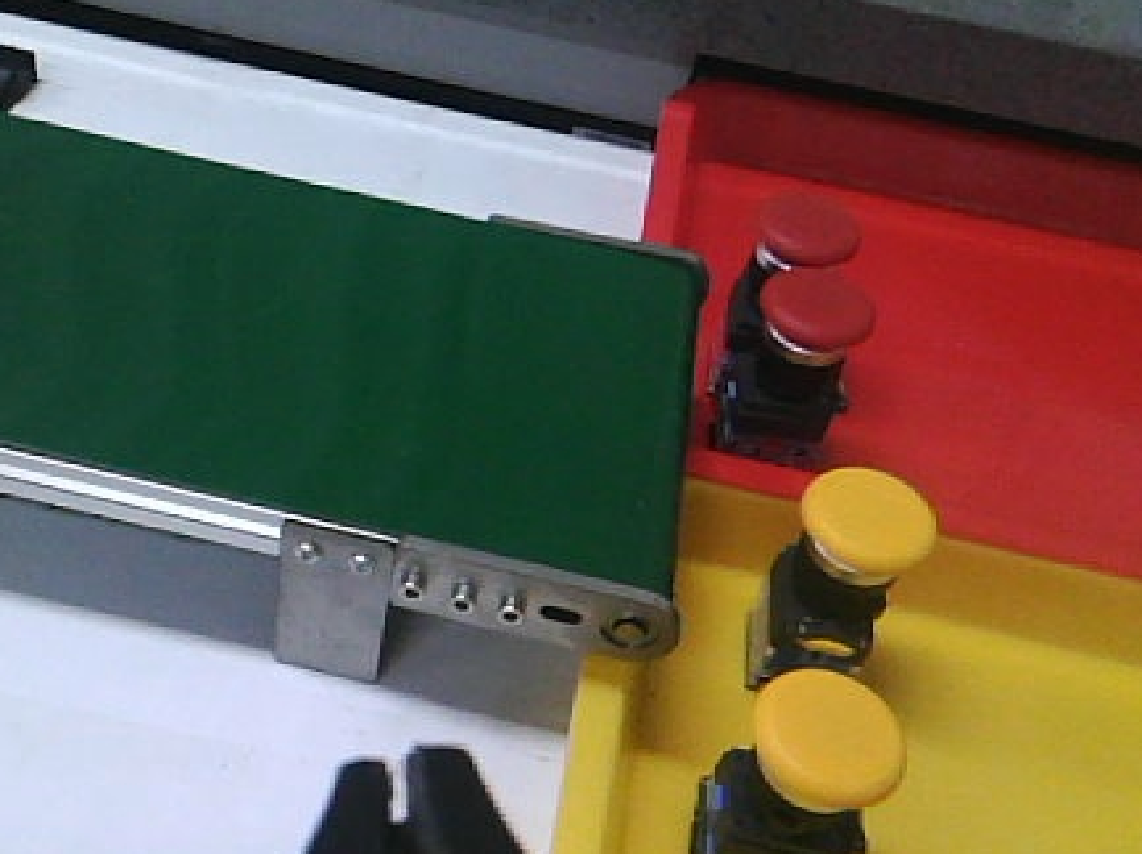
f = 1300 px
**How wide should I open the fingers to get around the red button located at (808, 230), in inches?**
1.3 in

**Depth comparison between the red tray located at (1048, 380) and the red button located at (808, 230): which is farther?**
the red tray

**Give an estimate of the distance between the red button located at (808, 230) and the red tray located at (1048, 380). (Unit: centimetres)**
14.8 cm

